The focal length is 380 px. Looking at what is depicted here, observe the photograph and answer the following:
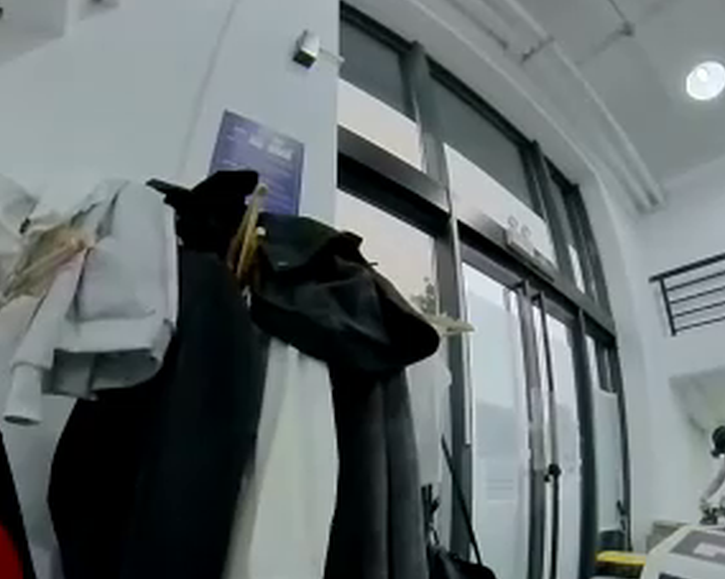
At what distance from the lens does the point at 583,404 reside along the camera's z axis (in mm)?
2980

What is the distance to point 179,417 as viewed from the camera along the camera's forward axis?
435mm

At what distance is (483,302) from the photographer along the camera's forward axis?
2.53 m

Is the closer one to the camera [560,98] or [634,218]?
[560,98]

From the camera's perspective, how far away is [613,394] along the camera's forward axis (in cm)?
359.6

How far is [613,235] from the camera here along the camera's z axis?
173.22 inches

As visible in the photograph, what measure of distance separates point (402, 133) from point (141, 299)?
2.56m

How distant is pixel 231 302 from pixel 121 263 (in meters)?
0.18

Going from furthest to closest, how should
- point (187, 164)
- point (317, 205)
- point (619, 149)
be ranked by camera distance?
1. point (619, 149)
2. point (317, 205)
3. point (187, 164)

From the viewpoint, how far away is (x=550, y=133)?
441.9 cm

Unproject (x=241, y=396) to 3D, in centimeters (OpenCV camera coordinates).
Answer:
(-16.3, 14.0, 48.6)

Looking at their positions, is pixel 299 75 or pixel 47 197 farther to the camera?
pixel 299 75

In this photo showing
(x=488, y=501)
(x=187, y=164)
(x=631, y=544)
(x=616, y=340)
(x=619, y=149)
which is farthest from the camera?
(x=619, y=149)

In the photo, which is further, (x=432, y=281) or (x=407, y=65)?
(x=407, y=65)

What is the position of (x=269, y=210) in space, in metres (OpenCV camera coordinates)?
(-0.281, -0.253, 1.209)

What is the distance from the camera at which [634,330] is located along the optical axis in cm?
381.7

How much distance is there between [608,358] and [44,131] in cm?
474.1

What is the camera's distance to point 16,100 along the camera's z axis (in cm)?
86.7

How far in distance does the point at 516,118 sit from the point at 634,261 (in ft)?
7.17

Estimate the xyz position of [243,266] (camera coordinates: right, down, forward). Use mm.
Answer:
(-194, -44, 635)

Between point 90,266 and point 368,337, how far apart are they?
17.73 inches

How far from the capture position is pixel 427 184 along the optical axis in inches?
95.13

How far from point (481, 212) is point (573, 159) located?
9.435ft
